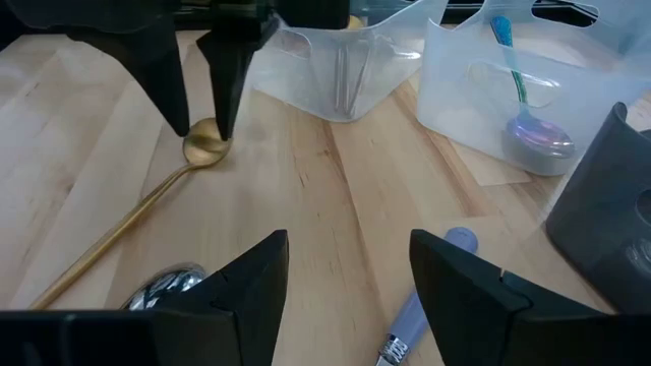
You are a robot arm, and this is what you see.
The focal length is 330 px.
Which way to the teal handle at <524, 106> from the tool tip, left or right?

My answer: right.

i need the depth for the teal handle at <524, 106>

The camera is 0.218 metres from the teal handle at <524, 106>.

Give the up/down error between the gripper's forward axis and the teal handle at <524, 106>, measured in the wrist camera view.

Target offset 0.028 metres up.

